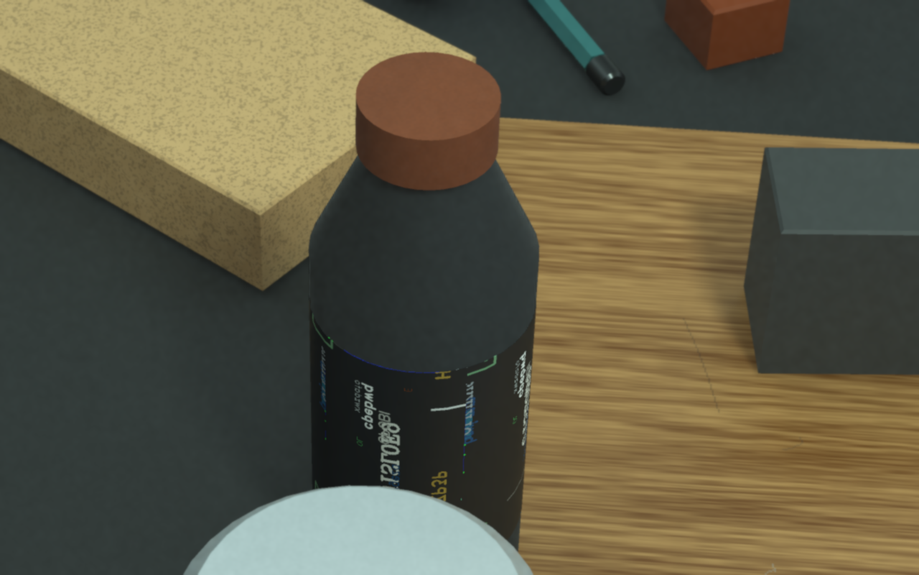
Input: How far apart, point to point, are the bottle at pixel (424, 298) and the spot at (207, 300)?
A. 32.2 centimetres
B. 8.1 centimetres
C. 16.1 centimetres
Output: C.
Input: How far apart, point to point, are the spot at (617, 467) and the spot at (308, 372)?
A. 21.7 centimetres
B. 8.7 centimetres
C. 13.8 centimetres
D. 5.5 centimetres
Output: B.
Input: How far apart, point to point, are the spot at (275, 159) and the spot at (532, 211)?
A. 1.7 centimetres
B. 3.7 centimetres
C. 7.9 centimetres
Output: C.
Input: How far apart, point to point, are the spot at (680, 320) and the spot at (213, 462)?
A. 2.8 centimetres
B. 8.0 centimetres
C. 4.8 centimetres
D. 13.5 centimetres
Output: D.
